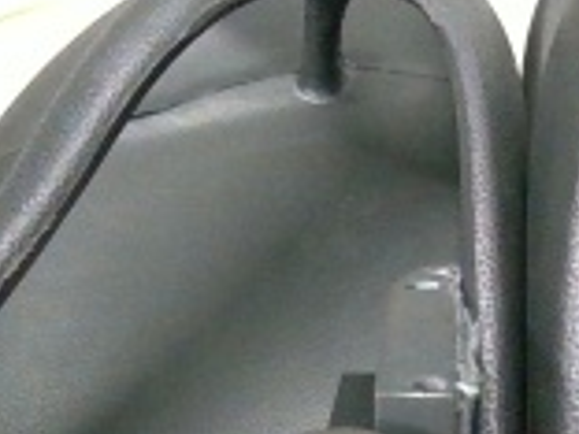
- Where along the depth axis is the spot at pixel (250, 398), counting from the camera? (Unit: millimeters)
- 172 mm
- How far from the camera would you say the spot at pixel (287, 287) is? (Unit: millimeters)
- 187 mm
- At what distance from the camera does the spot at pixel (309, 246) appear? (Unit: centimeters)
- 19 cm
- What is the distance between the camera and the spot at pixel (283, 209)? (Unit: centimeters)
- 20 cm
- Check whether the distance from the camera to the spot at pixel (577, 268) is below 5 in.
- yes
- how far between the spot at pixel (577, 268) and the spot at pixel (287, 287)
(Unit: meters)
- 0.10 m
